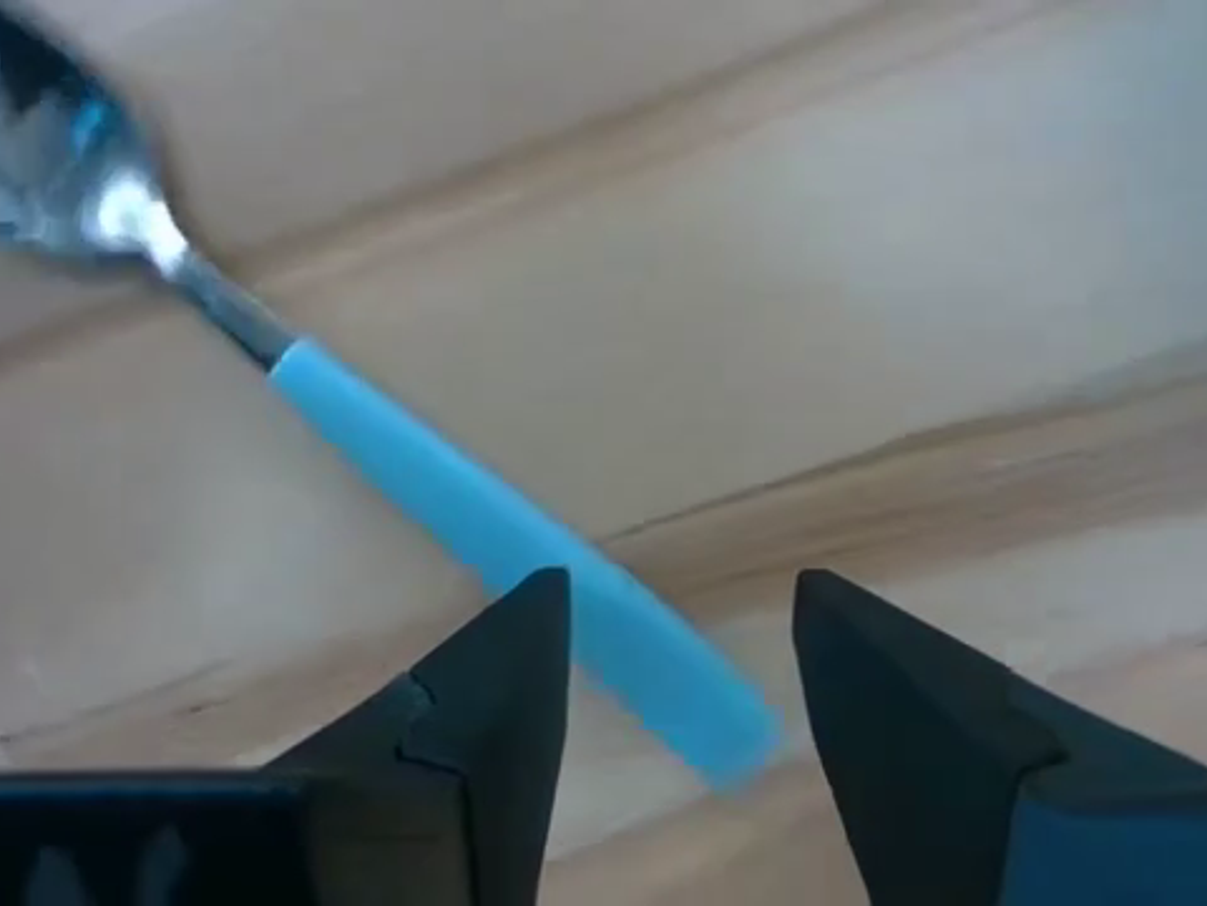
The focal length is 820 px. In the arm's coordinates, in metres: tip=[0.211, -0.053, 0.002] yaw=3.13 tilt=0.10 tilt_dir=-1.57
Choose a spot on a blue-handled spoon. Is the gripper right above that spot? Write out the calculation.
Blue-handled spoon: pixel (428, 492)
Spot straight below the gripper: (677, 561)
Error right in the picture ≈ -0.037 m
Error up in the picture ≈ 0.012 m
Picture right, in the arm's axes = (cos(yaw), sin(yaw)) = (cos(3.13), sin(3.13)) = (-1.000, 0.012)
Picture up, in the arm's axes = (-sin(yaw), cos(yaw)) = (-0.012, -1.000)
Move = error right × picture right + error up × picture up = -0.037 × (-1.000, 0.012) + 0.012 × (-0.012, -1.000) = (0.037, -0.012) m
New position = tip + move = (0.211, -0.053) + (0.037, -0.012) = (0.248, -0.065) m
Distance to move = √(0.037² + (-0.012)²) = 0.039 m
Lined up (within 0.02 m)? 0.039 ≥ 0.02, so no
